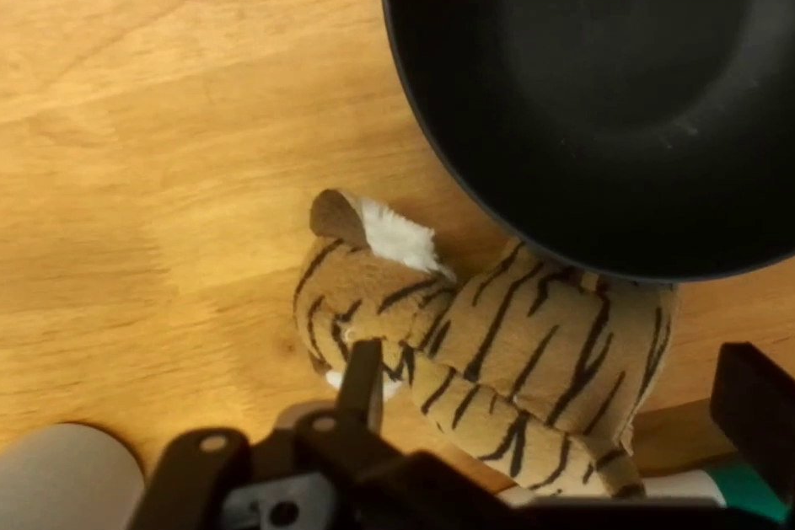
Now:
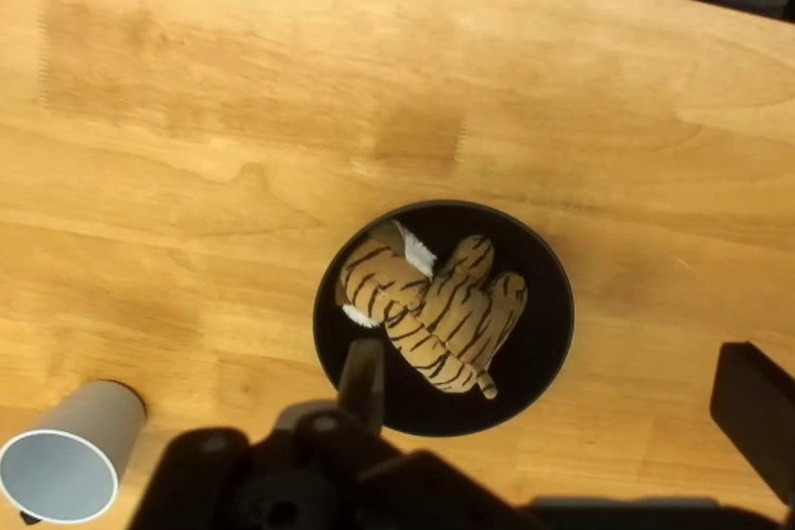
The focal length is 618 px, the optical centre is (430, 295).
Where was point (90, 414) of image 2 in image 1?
out of view
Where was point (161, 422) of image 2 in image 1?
hidden
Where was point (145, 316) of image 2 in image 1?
[55, 276]
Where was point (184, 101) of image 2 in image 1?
out of view
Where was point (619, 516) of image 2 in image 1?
on the gripper
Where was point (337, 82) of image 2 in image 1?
out of view
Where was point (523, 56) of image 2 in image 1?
out of view
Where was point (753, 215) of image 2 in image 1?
out of view
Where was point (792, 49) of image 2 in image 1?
out of view
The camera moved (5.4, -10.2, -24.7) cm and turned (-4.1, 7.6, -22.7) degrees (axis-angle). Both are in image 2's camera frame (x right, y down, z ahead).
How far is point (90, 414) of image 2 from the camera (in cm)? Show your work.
In image 1: out of view, so can't triangulate
Depth by eye: about 43.5 cm
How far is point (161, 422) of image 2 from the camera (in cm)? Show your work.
In image 1: hidden, so can't triangulate
Depth by eye: about 50.4 cm
